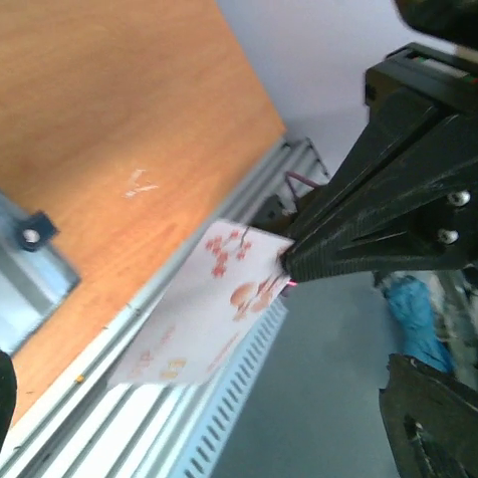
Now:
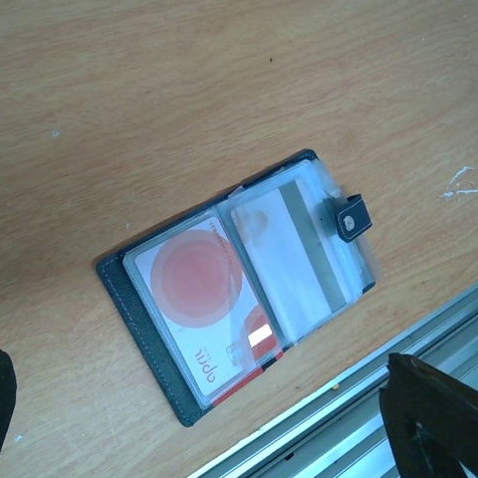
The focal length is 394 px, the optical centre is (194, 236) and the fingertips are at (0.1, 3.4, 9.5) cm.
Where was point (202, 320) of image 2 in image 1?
out of view
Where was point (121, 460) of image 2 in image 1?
out of view
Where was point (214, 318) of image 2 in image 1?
out of view
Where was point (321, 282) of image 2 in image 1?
[23, 292]
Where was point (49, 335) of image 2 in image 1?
out of view
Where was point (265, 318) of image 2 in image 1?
out of view
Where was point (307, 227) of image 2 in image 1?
out of view
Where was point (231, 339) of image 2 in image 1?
out of view
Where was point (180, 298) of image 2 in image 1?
out of view
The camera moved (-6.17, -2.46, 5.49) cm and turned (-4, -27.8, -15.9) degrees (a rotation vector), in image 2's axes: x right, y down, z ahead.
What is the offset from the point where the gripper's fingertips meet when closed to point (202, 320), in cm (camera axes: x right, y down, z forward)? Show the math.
Match in image 1: out of view, so can't triangulate
Depth by eye ≈ 21.6 cm
Right of the camera = (x − centre x) × depth / focal length = (202 − 194) × 21.6 / 394 = 0.4 cm
Down from the camera = (y − centre y) × depth / focal length = (320 − 236) × 21.6 / 394 = 4.6 cm
Offset = (right, down, depth) − fingertips = (0.4, 4.6, 21.6) − (0.1, 3.4, 9.5) = (0.3, 1.2, 12.1) cm
If I closed now, would that point be between the fingertips? no
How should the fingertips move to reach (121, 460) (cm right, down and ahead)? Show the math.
Match in image 1: out of view, so can't triangulate
Depth by eye ≈ 20.6 cm
Right of the camera = (x − centre x) × depth / focal length = (121 − 194) × 20.6 / 394 = -3.8 cm
Down from the camera = (y − centre y) × depth / focal length = (460 − 236) × 20.6 / 394 = 11.7 cm
Offset = (right, down, depth) − fingertips = (-3.8, 11.7, 20.6) − (0.1, 3.4, 9.5) = (-3.9, 8.3, 11.1) cm
If I closed now, would that point be between the fingertips? no
